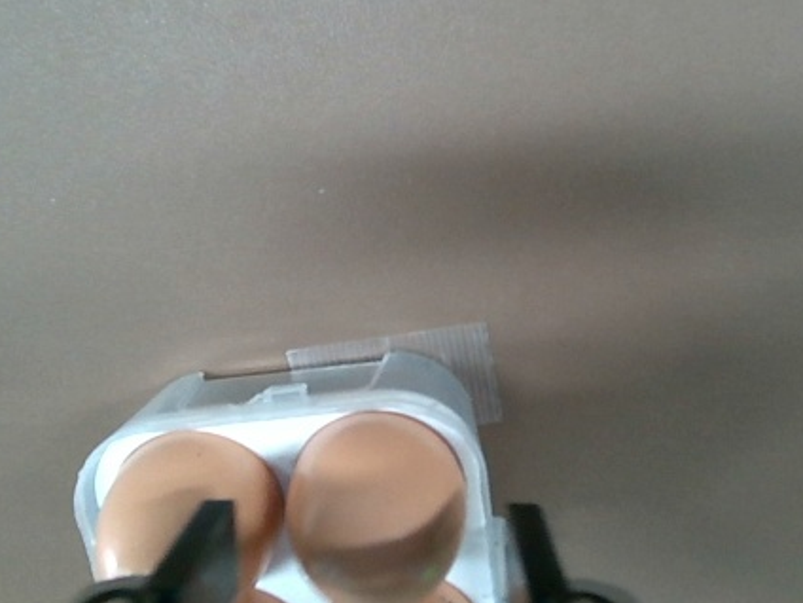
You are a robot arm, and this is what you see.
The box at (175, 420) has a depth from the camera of 0.180 m.
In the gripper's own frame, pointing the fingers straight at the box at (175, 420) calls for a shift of 0.050 m to the left and 0.021 m up.
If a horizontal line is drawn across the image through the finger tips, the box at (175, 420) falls above it.
